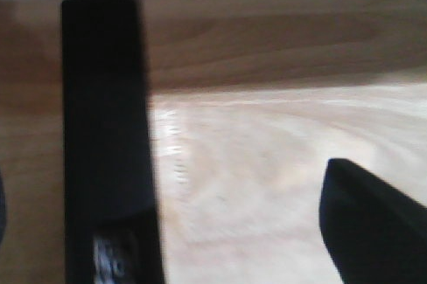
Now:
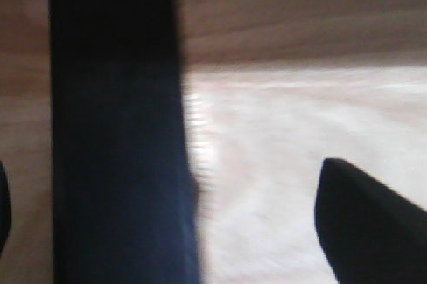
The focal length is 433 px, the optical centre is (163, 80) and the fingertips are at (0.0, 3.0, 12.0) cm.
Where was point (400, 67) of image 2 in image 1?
[340, 87]
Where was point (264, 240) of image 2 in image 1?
[223, 216]
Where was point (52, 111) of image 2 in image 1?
[64, 124]
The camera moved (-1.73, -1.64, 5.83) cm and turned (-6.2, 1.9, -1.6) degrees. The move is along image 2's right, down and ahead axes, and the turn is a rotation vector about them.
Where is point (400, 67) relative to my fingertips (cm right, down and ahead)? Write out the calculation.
Match in image 1: (340, 87)
Lens distortion: small
Without the rotation = (340, 87) rotated by (6.2, -1.9, 1.6) degrees = (324, 45)
Parallax in x = 324 − 400 = -76 px
Pixels from centre = 324 − 163 = 161 px
Depth = (focal length × move right − pixels from centre × move ahead) / parallax = (433 × (-1.73) − 161 × 5.83) / (-76) = (-749.09 − 938.63) / (-76) = -1687.72 / (-76) = 22.2 cm
Right of the camera ≈ 12.0 cm
Down from the camera ≈ -0.6 cm
From the fingertips = (right, down, depth) − fingertips = (12.0, -0.6, 22.2) − (0.0, 3.0, 12.0) = (12.0, -3.6, 10.2) cm
Would the fingertips close on that exact spot? no
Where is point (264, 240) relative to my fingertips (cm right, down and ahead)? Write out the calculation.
Match in image 1: (223, 216)
Lens distortion: small
Without the rotation = (223, 216) rotated by (6.2, -1.9, 1.6) degrees = (204, 167)
Parallax in y = 167 − 240 = -73 px
Pixels from centre = 167 − 80 = 87 px
Depth = (focal length × move down − pixels from centre × move ahead) / parallax = (433 × (-1.64) − 87 × 5.83) / (-73) = (-710.12 − 507.21) / (-73) = -1217.33 / (-73) = 16.7 cm
Right of the camera = (x − centre x) × depth / focal length = (264 − 163) × 16.7 / 433 = 3.9 cm
Down from the camera = (y − centre y) × depth / focal length = (240 − 80) × 16.7 / 433 = 6.2 cm
From the fingertips = (right, down, depth) − fingertips = (3.9, 6.2, 16.7) − (0.0, 3.0, 12.0) = (3.9, 3.2, 4.7) cm
Would the fingertips close on that exact spot? no
